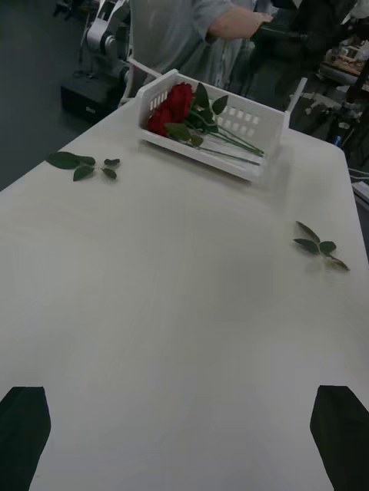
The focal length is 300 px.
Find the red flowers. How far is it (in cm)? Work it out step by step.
Pixel: (173, 110)
Opposite edges: (162, 102), (185, 119)
Size in pixels = sqrt((185 - 162)^2 + (119 - 102)^2) = 29 px
Physical size ≈ 7.2 cm
Distance from the camera = focal length * physical size / size in pixels = 300 * 7.2 / 29 = 74.5 cm
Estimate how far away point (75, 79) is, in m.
2.309
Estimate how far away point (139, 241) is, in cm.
53.5
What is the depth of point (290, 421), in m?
0.382
